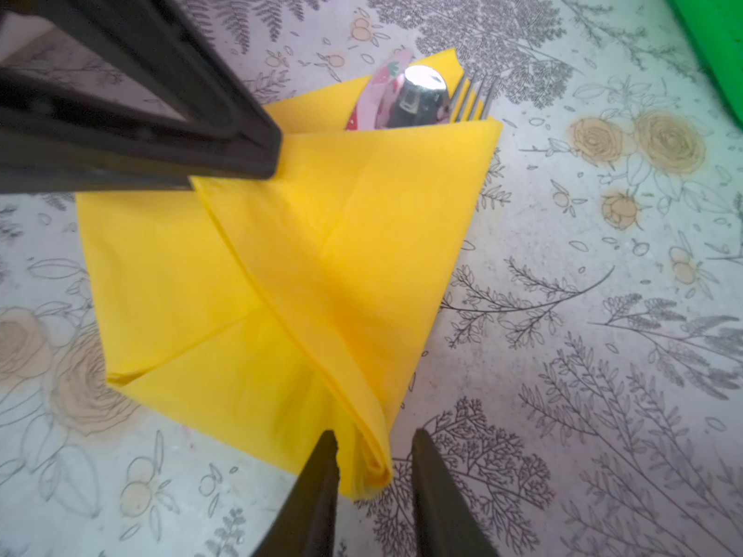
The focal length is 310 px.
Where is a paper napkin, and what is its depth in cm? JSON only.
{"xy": [320, 251], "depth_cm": 10.2}
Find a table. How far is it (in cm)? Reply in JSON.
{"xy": [610, 338], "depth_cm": 13.7}
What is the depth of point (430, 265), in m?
0.121
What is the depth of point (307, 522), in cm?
6.2
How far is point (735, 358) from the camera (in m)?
0.137
